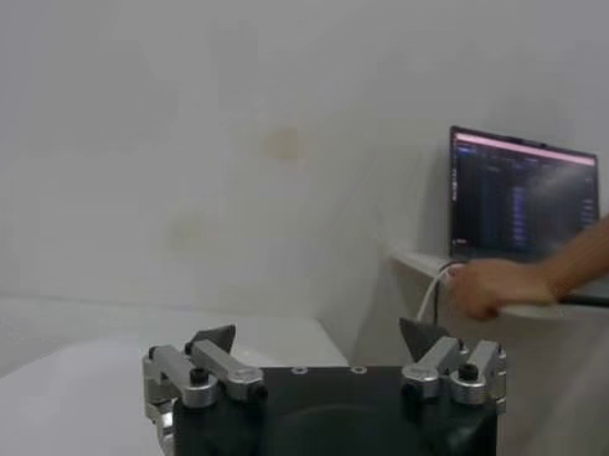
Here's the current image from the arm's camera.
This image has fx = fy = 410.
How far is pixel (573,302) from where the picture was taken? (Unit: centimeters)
49 cm
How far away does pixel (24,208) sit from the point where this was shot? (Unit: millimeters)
655 mm
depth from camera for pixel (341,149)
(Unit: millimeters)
764 mm
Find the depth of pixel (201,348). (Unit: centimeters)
17 cm
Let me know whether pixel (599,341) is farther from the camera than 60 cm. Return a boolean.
true
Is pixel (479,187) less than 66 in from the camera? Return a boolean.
true
